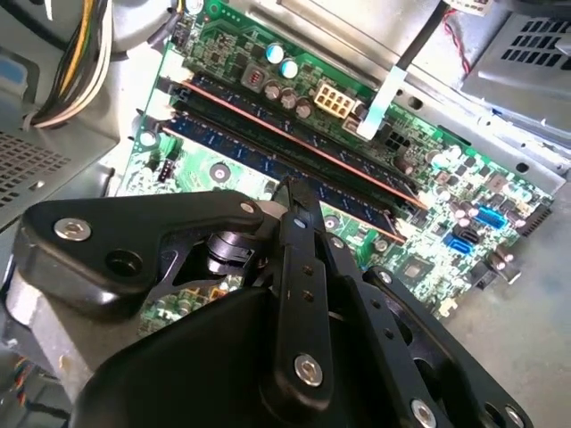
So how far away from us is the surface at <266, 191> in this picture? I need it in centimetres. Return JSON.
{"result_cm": 21.2}
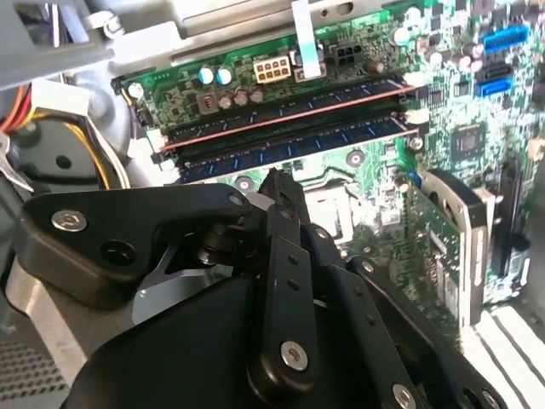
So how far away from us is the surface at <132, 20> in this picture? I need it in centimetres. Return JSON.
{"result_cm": 19.0}
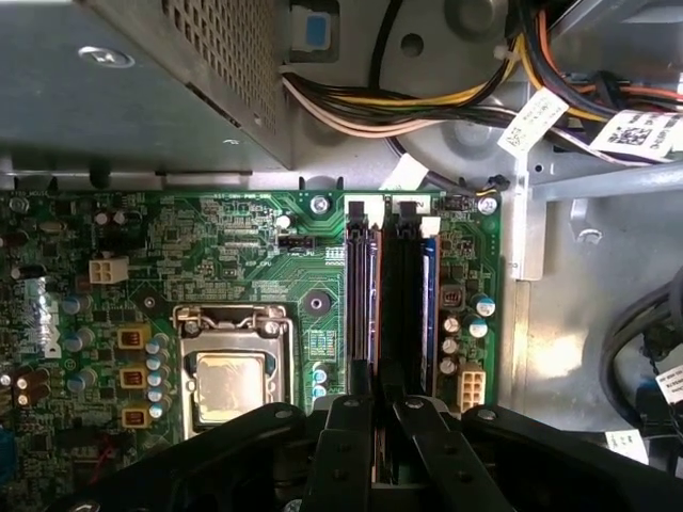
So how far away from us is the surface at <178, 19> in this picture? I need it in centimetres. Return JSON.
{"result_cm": 6.2}
